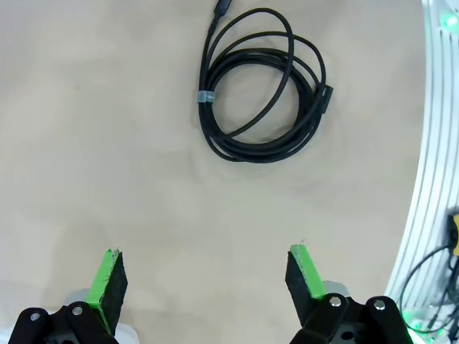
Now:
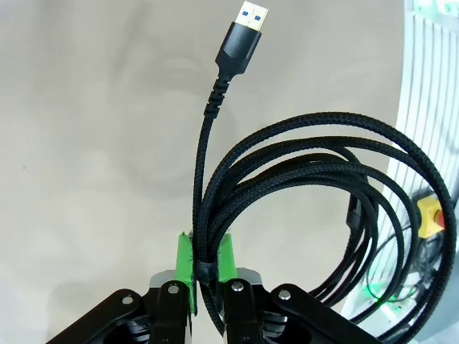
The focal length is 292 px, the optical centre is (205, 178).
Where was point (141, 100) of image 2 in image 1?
[198, 38]
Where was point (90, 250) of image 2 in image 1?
[119, 183]
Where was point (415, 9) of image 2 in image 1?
[441, 24]
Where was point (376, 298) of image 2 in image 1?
[410, 328]
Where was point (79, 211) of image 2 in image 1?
[119, 136]
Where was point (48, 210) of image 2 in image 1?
[89, 133]
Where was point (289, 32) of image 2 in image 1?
[326, 2]
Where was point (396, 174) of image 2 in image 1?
[432, 185]
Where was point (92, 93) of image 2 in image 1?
[156, 28]
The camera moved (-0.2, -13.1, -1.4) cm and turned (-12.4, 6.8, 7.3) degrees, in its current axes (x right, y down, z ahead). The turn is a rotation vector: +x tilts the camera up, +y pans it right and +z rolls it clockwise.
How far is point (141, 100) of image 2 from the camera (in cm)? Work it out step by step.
In image 1: (198, 38)
Lens distortion: too large to triangulate
Depth ~ 26.1 cm
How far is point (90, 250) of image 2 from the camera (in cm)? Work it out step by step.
In image 1: (119, 183)
Lens distortion: too large to triangulate
Depth ~ 31.6 cm
